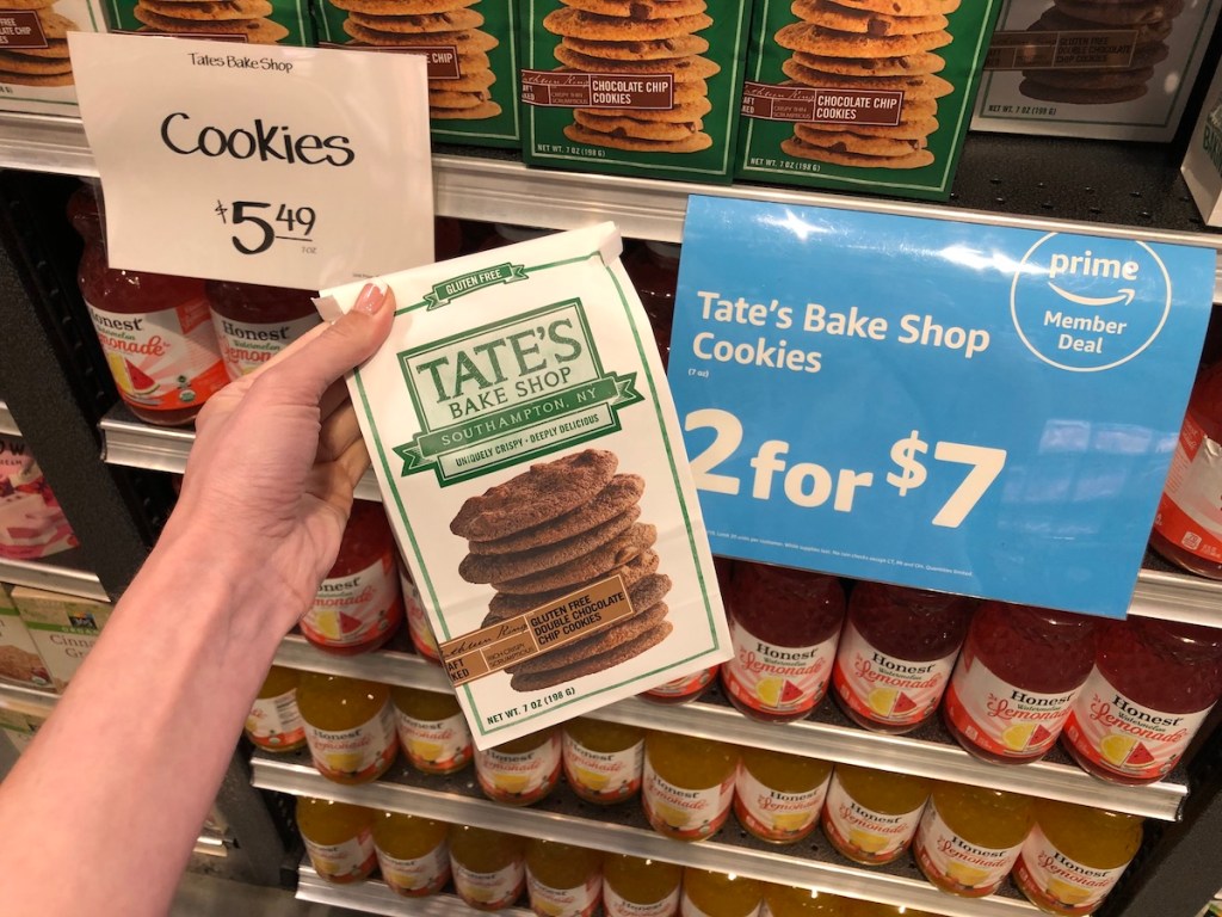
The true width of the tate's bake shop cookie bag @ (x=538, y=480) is 14.2 centimeters.
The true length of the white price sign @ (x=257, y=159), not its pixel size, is 17.4 centimeters.
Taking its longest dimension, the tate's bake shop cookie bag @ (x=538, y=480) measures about 22.3 centimeters.
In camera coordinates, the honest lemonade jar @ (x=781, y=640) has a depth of 77.3 centimeters.
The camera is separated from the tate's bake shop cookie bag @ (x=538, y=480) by 59.9 centimeters.
